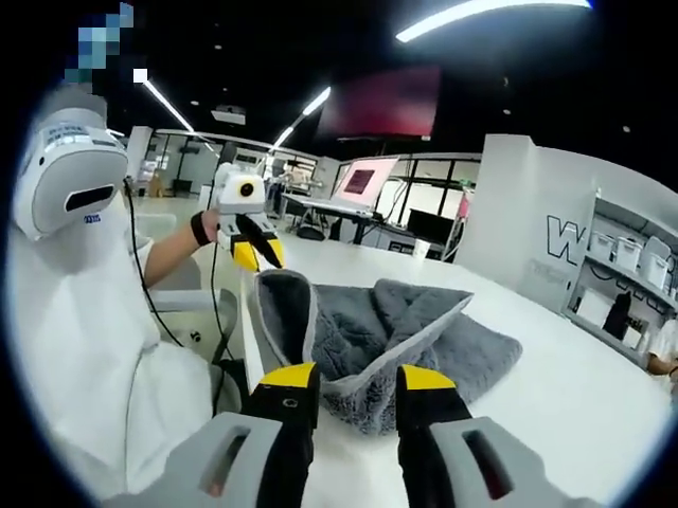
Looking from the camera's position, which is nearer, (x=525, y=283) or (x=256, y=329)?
(x=256, y=329)

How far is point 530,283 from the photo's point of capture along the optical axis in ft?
4.87

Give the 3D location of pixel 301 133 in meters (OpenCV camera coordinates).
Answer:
(-1.338, -3.432, 5.018)

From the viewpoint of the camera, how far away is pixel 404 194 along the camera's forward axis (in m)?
4.70

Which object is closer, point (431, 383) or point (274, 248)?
point (431, 383)

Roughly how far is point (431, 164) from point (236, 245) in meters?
4.69

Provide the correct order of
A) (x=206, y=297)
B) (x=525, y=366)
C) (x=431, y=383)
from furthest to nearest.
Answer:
1. (x=206, y=297)
2. (x=525, y=366)
3. (x=431, y=383)

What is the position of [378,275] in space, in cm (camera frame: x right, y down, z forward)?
(6.3, 2.6, 53.3)

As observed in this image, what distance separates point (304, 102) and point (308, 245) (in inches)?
159.29

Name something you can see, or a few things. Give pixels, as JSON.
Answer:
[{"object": "towel", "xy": [392, 328]}]

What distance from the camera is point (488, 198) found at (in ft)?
7.81

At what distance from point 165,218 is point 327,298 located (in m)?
0.97

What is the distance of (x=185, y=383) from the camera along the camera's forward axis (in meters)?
0.18

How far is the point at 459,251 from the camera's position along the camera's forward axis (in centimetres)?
273.7

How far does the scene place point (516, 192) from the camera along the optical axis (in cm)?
206.3

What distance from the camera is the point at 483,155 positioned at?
95.12 inches

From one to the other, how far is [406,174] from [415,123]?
447.0 cm

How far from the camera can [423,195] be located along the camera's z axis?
4240mm
